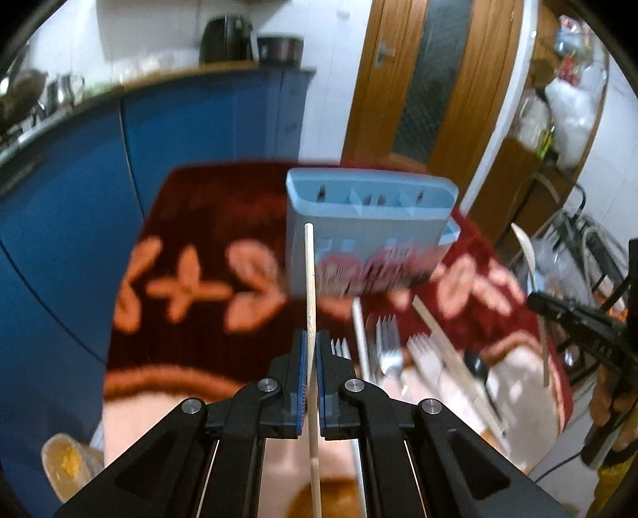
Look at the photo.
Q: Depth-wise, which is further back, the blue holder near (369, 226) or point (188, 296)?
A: Farther: point (188, 296)
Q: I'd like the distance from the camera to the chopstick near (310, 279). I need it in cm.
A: About 13.8 cm.
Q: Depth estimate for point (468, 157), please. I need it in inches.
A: 46.2 in or so.
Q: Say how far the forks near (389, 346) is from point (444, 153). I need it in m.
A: About 1.488 m, straight-line.
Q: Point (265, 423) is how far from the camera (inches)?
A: Close to 2.6 in.
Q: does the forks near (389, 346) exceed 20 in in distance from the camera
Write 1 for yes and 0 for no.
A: 0
